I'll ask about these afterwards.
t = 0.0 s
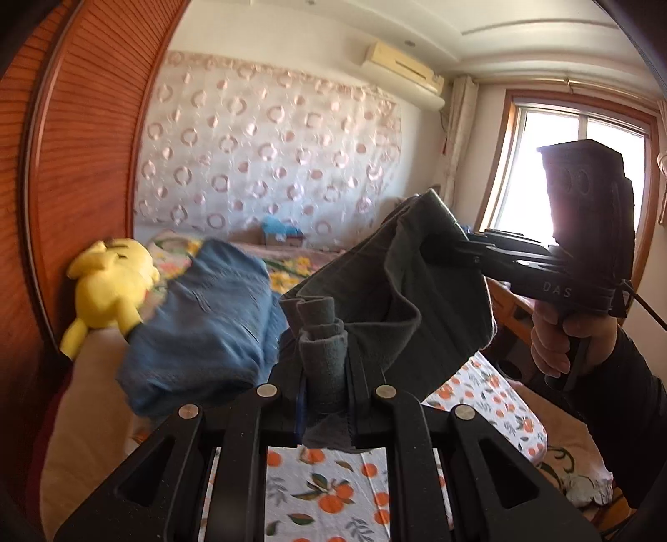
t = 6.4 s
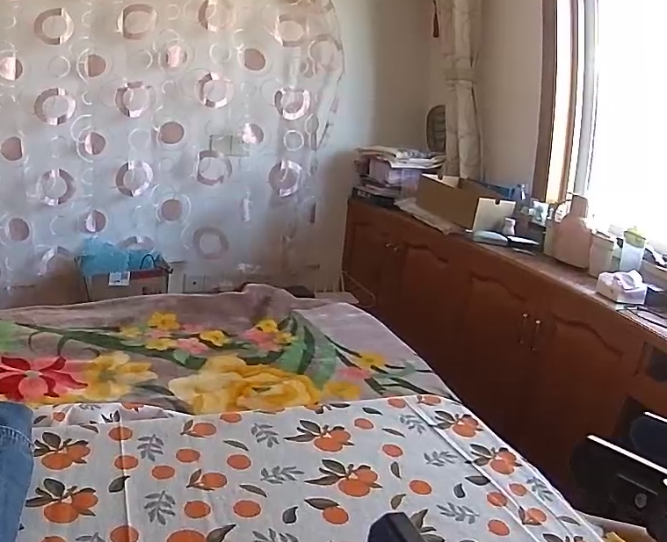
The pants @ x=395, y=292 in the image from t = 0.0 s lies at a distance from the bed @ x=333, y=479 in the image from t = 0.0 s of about 22.8 cm.
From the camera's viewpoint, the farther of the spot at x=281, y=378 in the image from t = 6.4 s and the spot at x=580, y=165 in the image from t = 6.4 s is the spot at x=580, y=165 in the image from t = 6.4 s.
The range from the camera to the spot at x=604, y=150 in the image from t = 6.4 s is 183.1 cm.
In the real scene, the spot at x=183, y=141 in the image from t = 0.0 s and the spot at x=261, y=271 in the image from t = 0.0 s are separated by 180.3 cm, point to point.
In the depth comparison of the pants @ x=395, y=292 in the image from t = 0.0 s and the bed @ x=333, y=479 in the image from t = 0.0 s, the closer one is the pants.
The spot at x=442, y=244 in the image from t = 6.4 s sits 193.1 cm from the camera.
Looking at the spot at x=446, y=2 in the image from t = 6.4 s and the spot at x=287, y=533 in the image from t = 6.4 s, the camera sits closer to the spot at x=287, y=533 in the image from t = 6.4 s.
